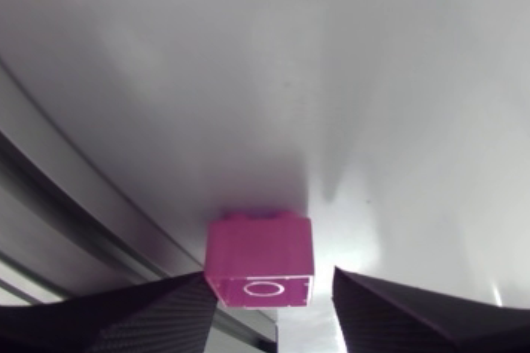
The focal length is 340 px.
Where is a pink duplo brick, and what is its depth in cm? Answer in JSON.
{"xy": [261, 259], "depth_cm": 10.6}
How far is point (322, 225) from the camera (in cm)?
11.5
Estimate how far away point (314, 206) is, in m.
0.11
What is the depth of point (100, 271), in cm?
8.3
